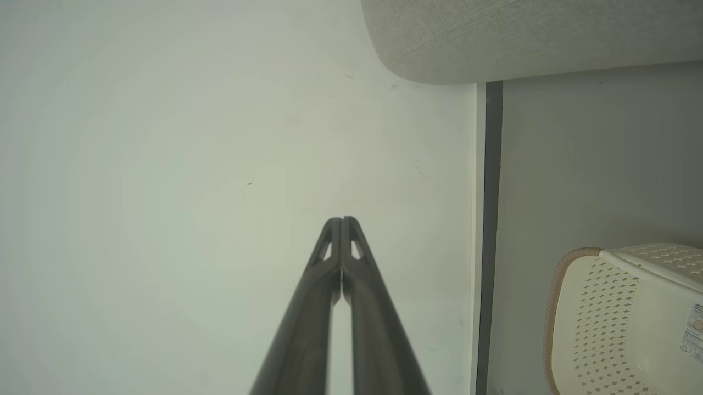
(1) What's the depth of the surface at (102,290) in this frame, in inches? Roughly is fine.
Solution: 25
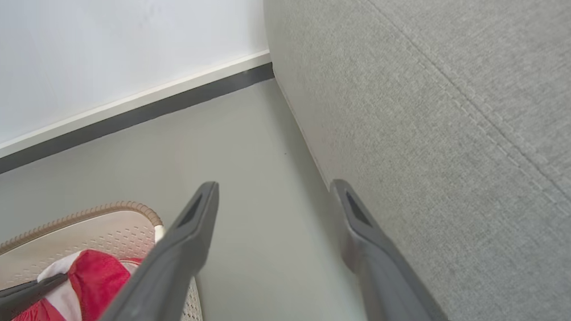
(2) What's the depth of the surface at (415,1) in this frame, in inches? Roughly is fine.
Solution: 8
